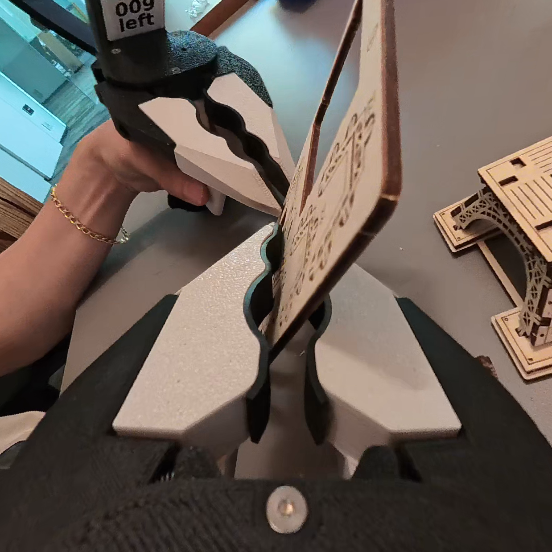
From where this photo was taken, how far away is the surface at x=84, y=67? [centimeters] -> 493.1cm.
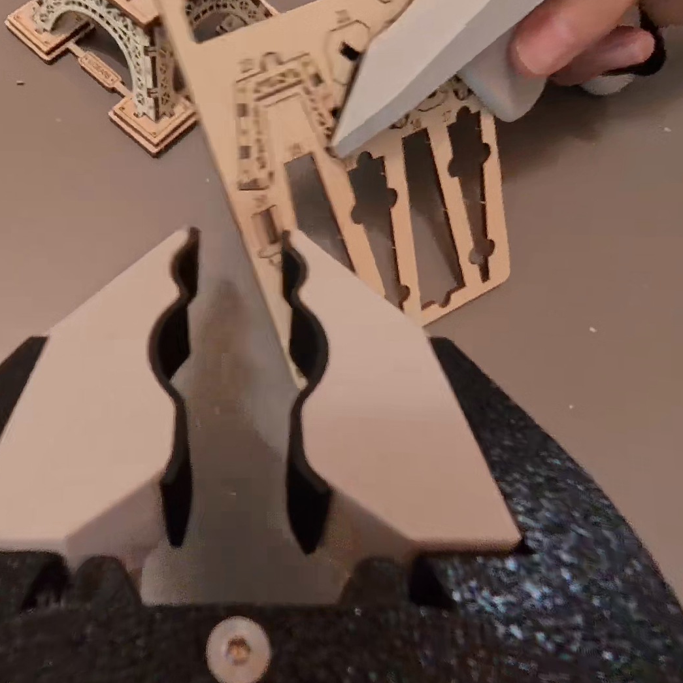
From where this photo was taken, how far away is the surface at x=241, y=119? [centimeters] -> 12.8cm.
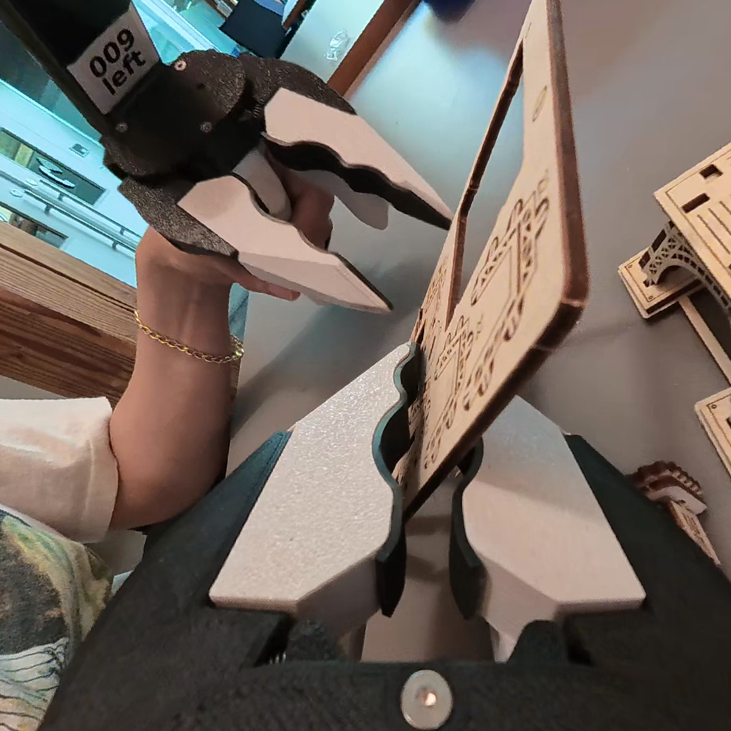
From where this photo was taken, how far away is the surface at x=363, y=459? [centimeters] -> 8.8cm.
